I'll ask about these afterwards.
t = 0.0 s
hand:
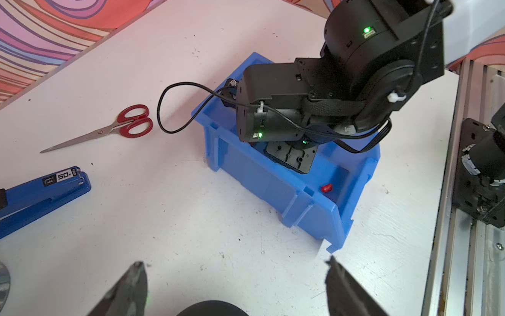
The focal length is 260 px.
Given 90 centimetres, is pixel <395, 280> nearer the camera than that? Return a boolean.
true

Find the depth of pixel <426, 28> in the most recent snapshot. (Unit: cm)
17.4 centimetres

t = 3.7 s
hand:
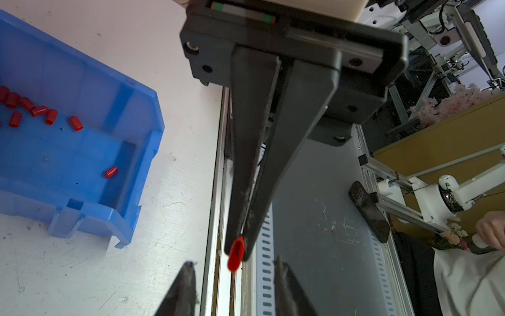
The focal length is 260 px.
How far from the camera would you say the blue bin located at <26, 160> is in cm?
28.1 centimetres

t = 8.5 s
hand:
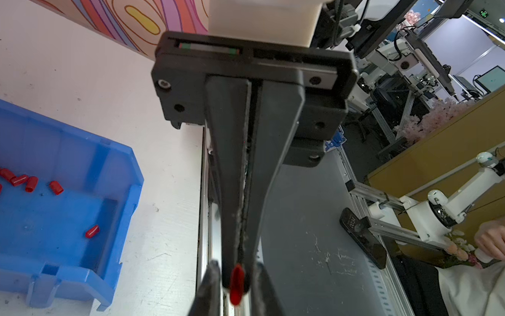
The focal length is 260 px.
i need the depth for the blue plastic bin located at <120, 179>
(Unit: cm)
35.3 centimetres

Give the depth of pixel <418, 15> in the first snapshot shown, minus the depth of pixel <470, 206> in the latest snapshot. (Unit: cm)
-66.4 centimetres

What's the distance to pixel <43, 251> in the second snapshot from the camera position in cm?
26.8 centimetres

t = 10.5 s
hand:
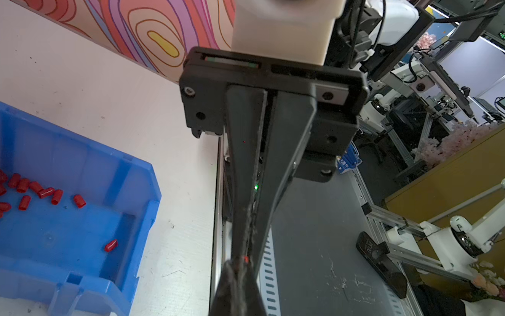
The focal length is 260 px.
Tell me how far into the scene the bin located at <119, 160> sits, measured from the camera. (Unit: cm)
32.4 centimetres

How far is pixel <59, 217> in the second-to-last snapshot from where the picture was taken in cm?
33.0 centimetres

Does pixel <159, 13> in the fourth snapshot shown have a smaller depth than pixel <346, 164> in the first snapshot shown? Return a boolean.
false

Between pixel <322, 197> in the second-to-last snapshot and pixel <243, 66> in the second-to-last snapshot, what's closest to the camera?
pixel <243, 66> in the second-to-last snapshot

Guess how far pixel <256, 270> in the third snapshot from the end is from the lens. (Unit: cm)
43.2 centimetres

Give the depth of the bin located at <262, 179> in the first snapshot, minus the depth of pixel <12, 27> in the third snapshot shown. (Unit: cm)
-8.4 centimetres

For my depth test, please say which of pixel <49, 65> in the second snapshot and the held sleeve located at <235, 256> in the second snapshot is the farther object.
pixel <49, 65> in the second snapshot

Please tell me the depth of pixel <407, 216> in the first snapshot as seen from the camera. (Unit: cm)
42.3 centimetres

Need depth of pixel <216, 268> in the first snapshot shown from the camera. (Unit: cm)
35.0 centimetres

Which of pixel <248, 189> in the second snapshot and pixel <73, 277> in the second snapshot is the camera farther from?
pixel <73, 277> in the second snapshot

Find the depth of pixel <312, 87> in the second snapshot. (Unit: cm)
11.0 centimetres

